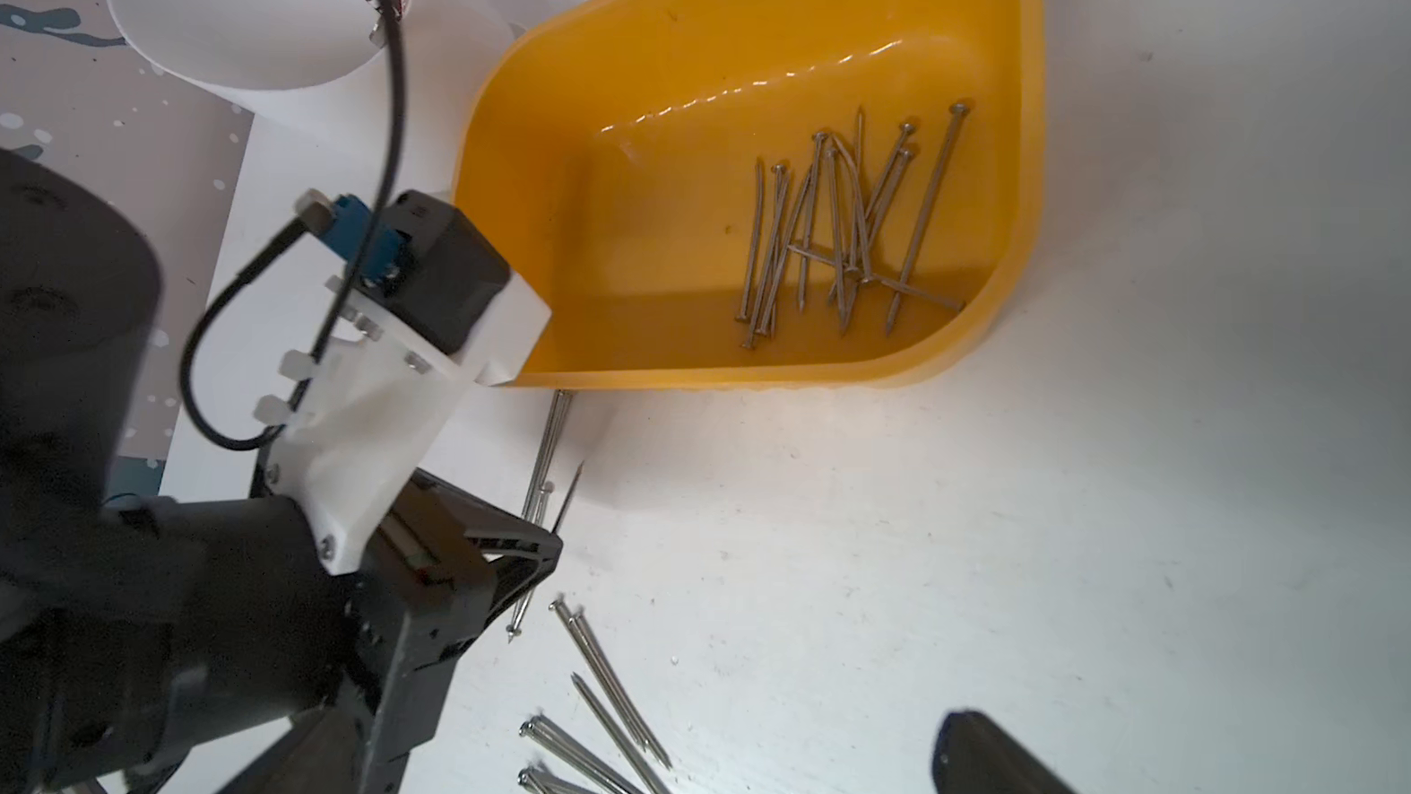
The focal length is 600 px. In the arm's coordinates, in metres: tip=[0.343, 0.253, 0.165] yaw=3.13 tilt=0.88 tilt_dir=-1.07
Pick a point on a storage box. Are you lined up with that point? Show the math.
Storage box: pixel (676, 77)
Spot straight below the gripper: (861, 647)
Offset right in the image ≈ -0.061 m
Offset up in the image ≈ 0.242 m
Image right, in the arm's axes = (cos(yaw), sin(yaw)) = (cos(3.13), sin(3.13)) = (-1.000, 0.012)
Image up, in the arm's axes = (-sin(yaw), cos(yaw)) = (-0.012, -1.000)
Move = offset right × image right + offset up × image up = -0.061 × (-1.000, 0.012) + 0.242 × (-0.012, -1.000) = (0.058, -0.243) m
Goal = tip + move = (0.343, 0.253) + (0.058, -0.243) = (0.401, 0.010) m
Length of the move = √(0.058² + (-0.243)²) = 0.250 m
Lined up (within 0.02 m)? 0.250 ≥ 0.02, so no
